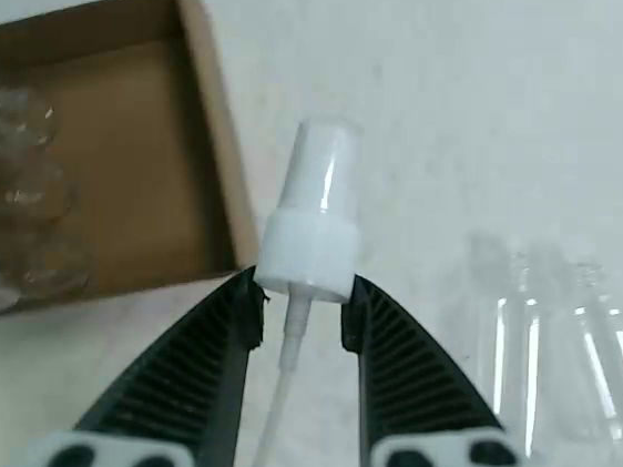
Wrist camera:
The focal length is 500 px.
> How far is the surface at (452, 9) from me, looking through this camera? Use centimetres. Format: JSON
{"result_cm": 29.4}
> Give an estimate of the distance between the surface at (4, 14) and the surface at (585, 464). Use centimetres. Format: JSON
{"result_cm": 44.1}
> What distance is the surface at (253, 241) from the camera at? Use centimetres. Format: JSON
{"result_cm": 28.0}
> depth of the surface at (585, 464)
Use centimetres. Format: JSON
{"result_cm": 27.7}
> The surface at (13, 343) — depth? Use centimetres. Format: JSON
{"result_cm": 31.7}
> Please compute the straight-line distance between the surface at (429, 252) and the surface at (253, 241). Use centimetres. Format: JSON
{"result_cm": 10.1}
